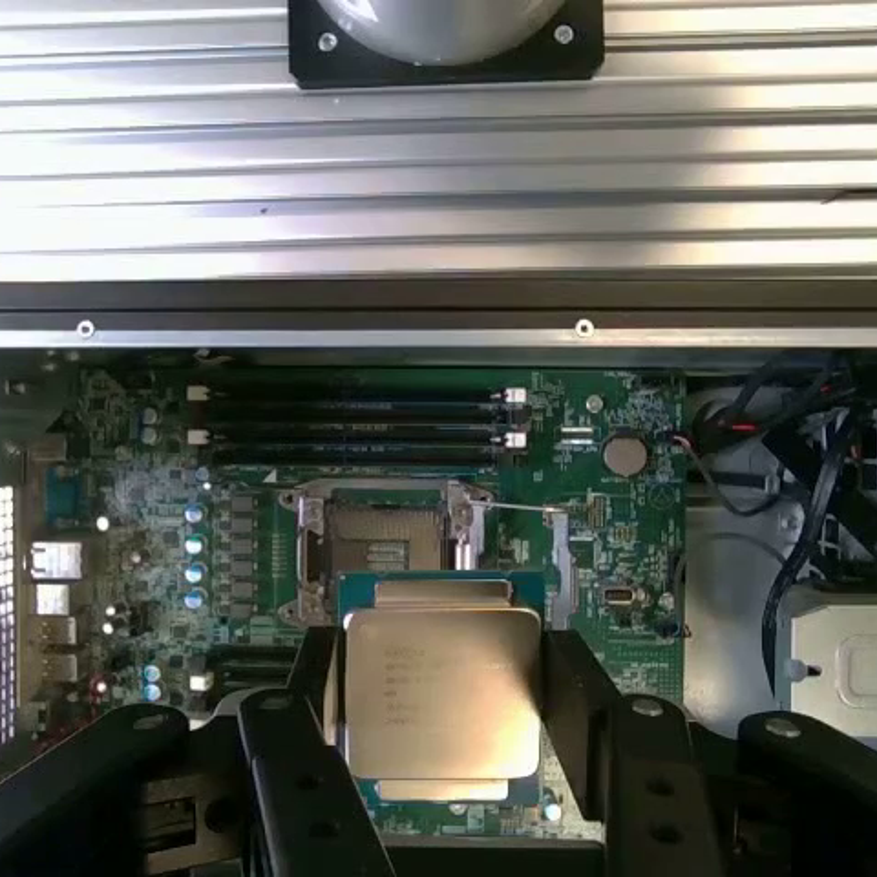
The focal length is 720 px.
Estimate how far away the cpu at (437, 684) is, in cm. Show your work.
Physical size ≈ 4.3 cm
Edges: (437, 580), (437, 801)
Size in the image = 801 − 580 = 221 px
Depth = focal length × physical size / size in the image = 720 × 4.3 / 221 = 14.0 cm
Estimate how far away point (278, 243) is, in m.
0.38
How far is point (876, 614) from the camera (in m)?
0.26
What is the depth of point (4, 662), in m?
0.31
